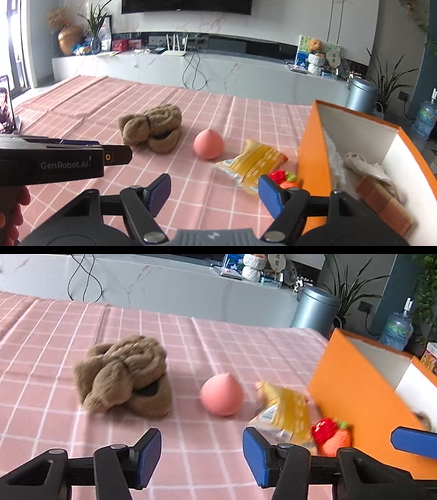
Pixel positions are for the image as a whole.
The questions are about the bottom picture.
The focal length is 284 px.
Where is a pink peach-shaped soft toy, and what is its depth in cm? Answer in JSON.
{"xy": [222, 394], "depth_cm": 33.7}
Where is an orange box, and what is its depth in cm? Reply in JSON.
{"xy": [372, 402], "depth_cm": 29.7}
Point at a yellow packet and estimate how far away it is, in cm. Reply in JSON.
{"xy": [285, 413], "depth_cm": 33.1}
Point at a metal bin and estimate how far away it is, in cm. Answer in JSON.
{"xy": [315, 307], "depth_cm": 157.1}
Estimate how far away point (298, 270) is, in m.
1.911
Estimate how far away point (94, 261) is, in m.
1.383
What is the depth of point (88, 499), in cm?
21.1
